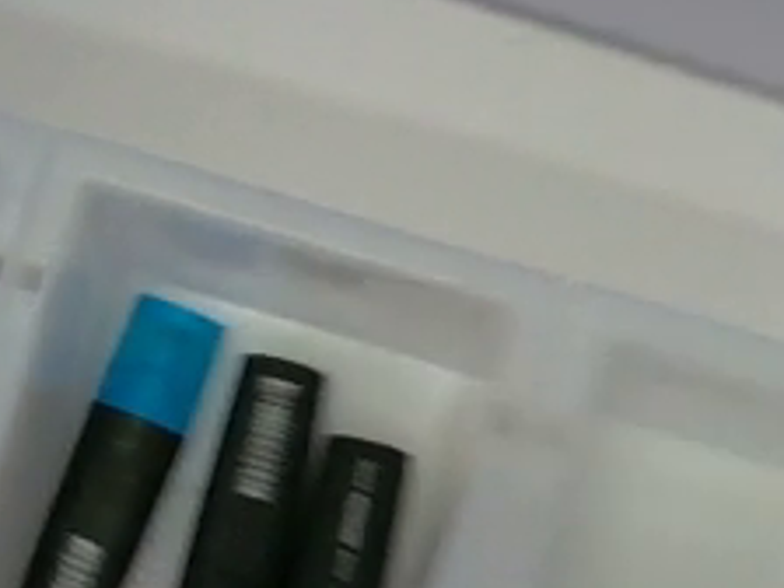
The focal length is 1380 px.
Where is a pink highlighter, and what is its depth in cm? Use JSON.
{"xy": [246, 523], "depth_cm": 36.2}
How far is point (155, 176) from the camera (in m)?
0.311
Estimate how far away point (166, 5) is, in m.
0.397
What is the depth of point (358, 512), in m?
0.363
